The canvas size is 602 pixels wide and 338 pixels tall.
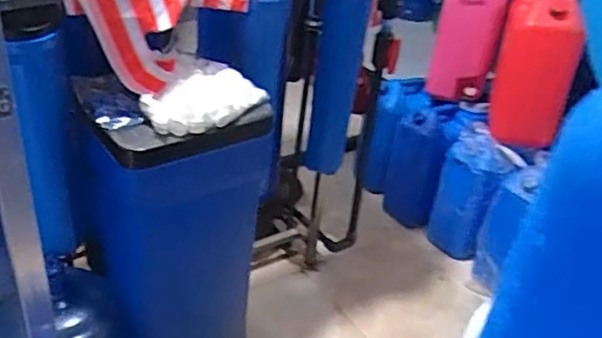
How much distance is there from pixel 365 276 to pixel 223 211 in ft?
2.483

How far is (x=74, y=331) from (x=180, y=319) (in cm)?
34.0

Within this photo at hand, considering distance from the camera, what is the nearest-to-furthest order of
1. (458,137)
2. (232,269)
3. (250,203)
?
(250,203) → (232,269) → (458,137)

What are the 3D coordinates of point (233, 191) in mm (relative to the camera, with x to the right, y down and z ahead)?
(-139, 47, 1207)

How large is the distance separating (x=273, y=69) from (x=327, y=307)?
744mm

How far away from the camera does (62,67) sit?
105.4cm

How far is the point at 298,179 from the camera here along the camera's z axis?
86.04 inches

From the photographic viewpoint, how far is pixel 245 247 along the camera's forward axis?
4.416ft

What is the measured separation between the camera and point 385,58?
1518mm

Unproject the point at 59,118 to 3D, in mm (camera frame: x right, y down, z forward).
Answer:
(-463, -98, 1094)

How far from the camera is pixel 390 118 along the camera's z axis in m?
2.069

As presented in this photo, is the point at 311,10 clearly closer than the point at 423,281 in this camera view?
Yes

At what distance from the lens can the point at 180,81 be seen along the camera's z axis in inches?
42.05

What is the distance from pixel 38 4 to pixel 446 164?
128.6cm

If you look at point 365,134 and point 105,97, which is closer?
point 105,97

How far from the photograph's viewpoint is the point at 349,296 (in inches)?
71.78

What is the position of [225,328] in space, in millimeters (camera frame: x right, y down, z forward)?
(-192, 403, 1491)

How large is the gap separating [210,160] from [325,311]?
0.794 m

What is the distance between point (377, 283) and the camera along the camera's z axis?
1864 mm

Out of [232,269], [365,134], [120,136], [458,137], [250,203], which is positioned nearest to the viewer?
[120,136]

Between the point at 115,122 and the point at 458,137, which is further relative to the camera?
the point at 458,137

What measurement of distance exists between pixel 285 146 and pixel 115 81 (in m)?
1.480

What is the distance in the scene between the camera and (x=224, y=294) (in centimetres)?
144.1
